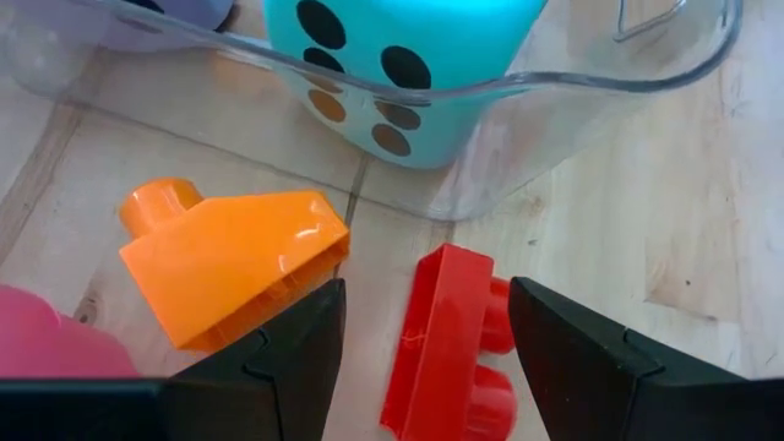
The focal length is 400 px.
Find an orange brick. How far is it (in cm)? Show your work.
Position in the image: (233, 260)
Endpoints: (142, 292), (304, 191)
Span in the image = √((304 − 142)² + (292 − 191)²) = 191 px
Actual span ≈ 5.8 cm
Distance = focal length × actual span ÷ span in the image = 400 × 5.8 ÷ 191 = 12.1 cm
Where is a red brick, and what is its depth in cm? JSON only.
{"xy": [447, 349], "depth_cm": 12.3}
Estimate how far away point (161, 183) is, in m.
0.14
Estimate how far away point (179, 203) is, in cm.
13.2
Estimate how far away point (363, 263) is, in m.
0.16
